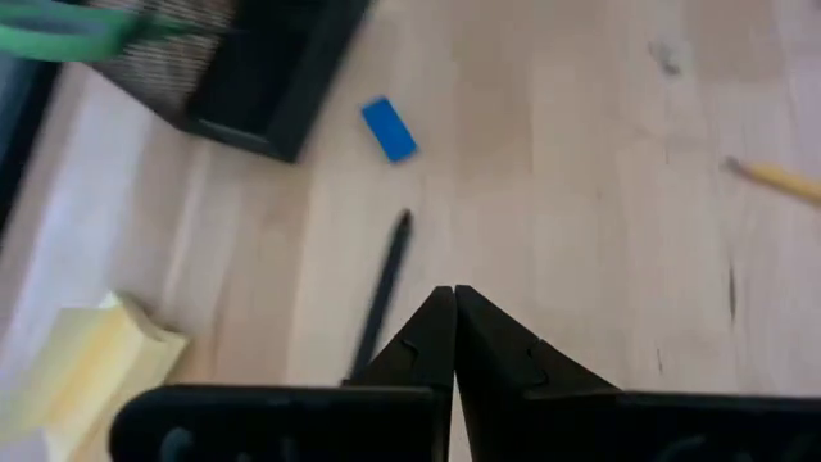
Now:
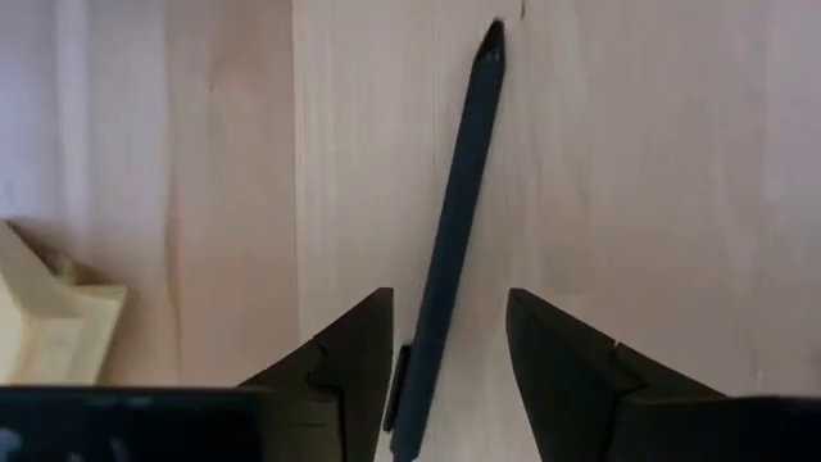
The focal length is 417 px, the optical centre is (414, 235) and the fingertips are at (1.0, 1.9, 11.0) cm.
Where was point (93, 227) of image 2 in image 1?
[176, 304]
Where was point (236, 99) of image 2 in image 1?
[273, 237]
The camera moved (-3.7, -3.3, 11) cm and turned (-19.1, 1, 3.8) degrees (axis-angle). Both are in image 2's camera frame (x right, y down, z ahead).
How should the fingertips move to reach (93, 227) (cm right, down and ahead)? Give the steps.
In image 1: (176, 304)
Lens distortion: small
Corrected for the turn = (176, 304) rotated by (19.1, -1, -3.8) degrees = (168, 180)
Parallax in x = 168 - 93 = 75 px
Pixels from centre = 168 - 414 = -246 px
Depth = (focal length * move right - pixels from centre * move ahead) / parallax = (417 * (-3.7) - (-246) * 11) / 75 = (-1542.9 - (-2706)) / 75 = 1163.1 / 75 = 15.5 cm
Right of the camera ≈ -12.1 cm
Down from the camera ≈ -0.3 cm
Offset = (right, down, depth) - fingertips = (-12.1, -0.3, 15.5) - (1.0, 1.9, 11.0) = (-13.1, -2.2, 4.5) cm
Between the fingers? no
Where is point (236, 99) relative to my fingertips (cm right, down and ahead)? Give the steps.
In image 1: (273, 237)
Lens distortion: small
Corrected for the turn = (273, 237) rotated by (19.1, -1, -3.8) degrees = (253, 103)
Parallax in x = 253 - 236 = 17 px
Pixels from centre = 253 - 414 = -161 px
Depth = (focal length * move right - pixels from centre * move ahead) / parallax = (417 * (-3.7) - (-161) * 11) / 17 = (-1542.9 - (-1771)) / 17 = 228.1 / 17 = 13.4 cm
Right of the camera = (x - centre x) * depth / focal length = (236 - 414) * 13.4 / 417 = -5.7 cm
Down from the camera = (y - centre y) * depth / focal length = (99 - 235) * 13.4 / 417 = -4.4 cm
Offset = (right, down, depth) - fingertips = (-5.7, -4.4, 13.4) - (1.0, 1.9, 11.0) = (-6.7, -6.3, 2.4) cm
Between the fingers? no
